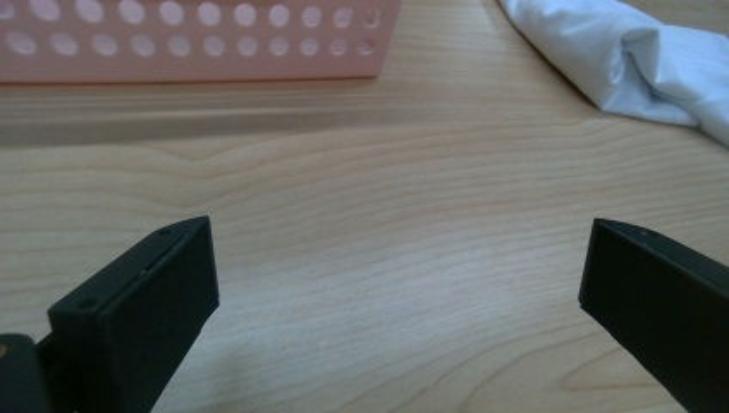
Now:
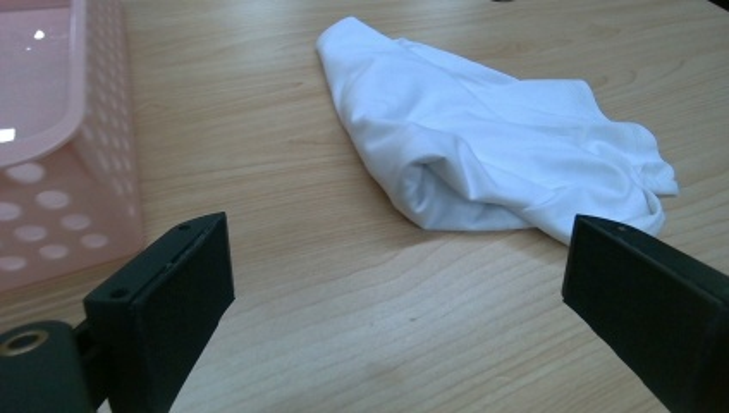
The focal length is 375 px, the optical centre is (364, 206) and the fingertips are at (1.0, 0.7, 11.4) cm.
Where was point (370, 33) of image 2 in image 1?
out of view
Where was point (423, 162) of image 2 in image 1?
[628, 38]
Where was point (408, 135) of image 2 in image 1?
[616, 16]
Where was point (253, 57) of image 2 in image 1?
out of view
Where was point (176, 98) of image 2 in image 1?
out of view
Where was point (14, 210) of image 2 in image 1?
out of view
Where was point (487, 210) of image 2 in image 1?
[656, 103]
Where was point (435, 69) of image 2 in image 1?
out of view
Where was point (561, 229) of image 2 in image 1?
[726, 126]
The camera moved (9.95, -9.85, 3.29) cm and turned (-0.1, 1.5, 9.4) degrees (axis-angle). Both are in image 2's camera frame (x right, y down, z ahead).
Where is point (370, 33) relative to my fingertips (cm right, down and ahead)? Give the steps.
Match in image 1: out of view, so can't triangulate
Estimated depth ≈ 28.5 cm
Right of the camera ≈ 0.4 cm
Down from the camera ≈ -13.3 cm
Offset = (right, down, depth) - fingertips = (0.4, -13.3, 28.5) - (1.0, 0.7, 11.4) = (-0.6, -14.0, 17.1) cm
Between the fingers? no
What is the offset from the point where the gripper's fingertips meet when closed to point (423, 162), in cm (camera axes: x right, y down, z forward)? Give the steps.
Match in image 1: (628, 38)
Lens distortion: small
With the camera's turn undone = (628, 38) rotated by (0.1, -1.5, -9.4) degrees = (584, 1)
Parallax in x = 584 - 423 = 161 px
Pixels from centre = 584 - 364 = 220 px
Depth = (focal length * move right - pixels from centre * move ahead) / parallax = (375 * 9.95 - 220 * 3.29) / 161 = (3731.25 - 723.8) / 161 = 3007.45 / 161 = 18.7 cm
Right of the camera = (x - centre x) * depth / focal length = (423 - 364) * 18.7 / 375 = 2.9 cm
Down from the camera = (y - centre y) * depth / focal length = (162 - 206) * 18.7 / 375 = -2.2 cm
Offset = (right, down, depth) - fingertips = (2.9, -2.2, 18.7) - (1.0, 0.7, 11.4) = (1.9, -2.9, 7.3) cm
Between the fingers? no
